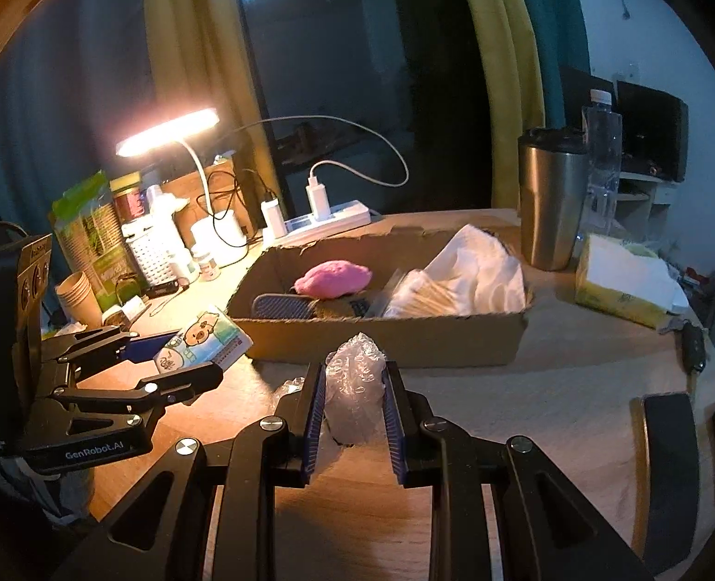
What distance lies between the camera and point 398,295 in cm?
26.7

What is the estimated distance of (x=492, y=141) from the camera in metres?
0.728

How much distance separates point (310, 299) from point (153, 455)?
0.768 ft

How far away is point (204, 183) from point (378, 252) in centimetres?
36.3

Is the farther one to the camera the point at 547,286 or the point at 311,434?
the point at 547,286

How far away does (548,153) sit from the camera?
0.219m

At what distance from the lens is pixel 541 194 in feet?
0.835

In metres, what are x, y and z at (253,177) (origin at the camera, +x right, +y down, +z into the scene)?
(-0.231, -0.254, 0.574)

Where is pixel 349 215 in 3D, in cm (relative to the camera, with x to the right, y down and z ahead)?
(-1.3, -13.0, 48.1)

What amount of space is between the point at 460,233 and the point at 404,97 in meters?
0.705

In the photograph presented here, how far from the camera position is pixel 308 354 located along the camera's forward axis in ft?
0.806

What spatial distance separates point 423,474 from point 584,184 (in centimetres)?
32.4

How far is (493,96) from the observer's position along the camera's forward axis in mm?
620

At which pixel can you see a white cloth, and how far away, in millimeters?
(481,270), 244 millimeters

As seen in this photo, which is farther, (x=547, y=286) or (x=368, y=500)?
(x=547, y=286)

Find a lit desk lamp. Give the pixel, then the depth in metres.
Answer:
(168,131), 0.278 metres

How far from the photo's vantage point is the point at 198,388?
14.5 cm

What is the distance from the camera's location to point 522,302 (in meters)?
0.185

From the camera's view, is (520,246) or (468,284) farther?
(520,246)
